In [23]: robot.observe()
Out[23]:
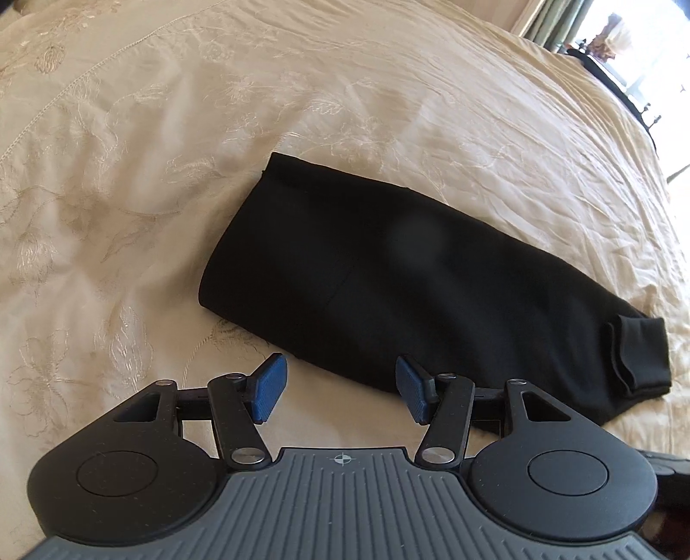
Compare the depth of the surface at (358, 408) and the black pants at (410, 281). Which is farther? black pants at (410, 281)
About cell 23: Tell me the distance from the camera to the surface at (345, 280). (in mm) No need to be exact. 207
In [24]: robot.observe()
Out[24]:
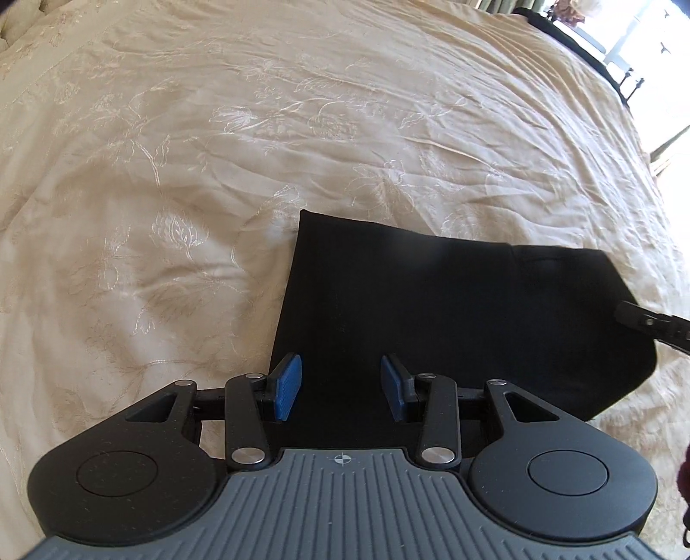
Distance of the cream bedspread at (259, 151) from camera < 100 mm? No.
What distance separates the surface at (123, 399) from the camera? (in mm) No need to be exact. 178
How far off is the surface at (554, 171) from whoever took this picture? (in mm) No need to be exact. 384
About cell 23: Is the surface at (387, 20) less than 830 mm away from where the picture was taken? Yes.
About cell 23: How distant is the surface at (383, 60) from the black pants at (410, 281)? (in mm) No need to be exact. 373
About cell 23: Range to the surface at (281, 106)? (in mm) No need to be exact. 280
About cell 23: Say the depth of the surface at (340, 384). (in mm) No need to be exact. 193
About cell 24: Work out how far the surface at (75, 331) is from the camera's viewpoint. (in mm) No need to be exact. 187
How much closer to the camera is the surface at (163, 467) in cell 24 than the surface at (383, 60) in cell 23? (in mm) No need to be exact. 336
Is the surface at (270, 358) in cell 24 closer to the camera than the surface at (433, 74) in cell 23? Yes.
